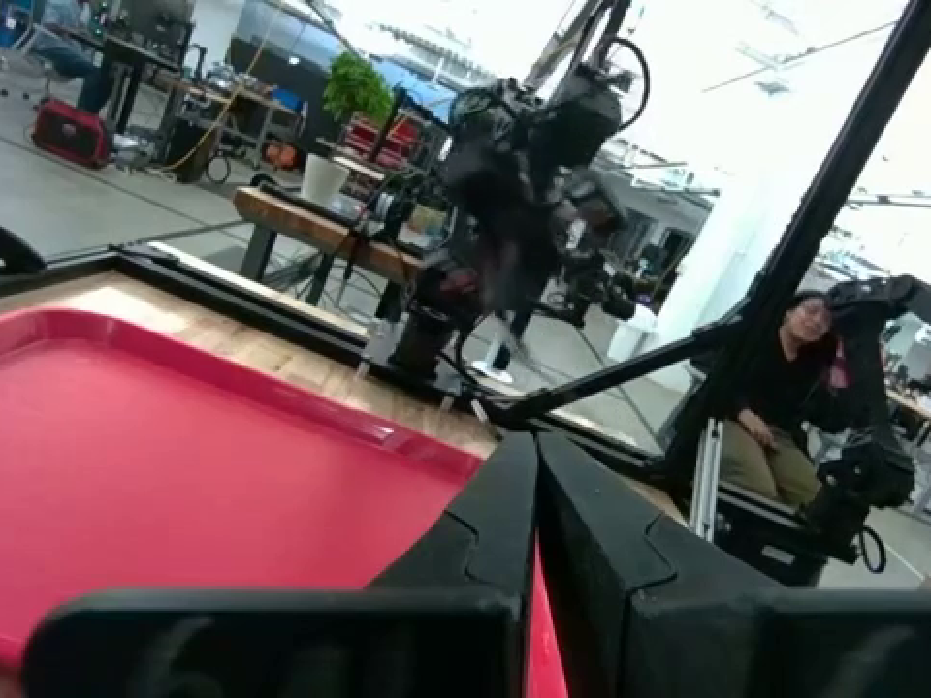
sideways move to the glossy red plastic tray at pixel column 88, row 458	Left 267mm
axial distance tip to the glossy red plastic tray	258mm
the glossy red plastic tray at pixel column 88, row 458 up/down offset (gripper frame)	Down 146mm
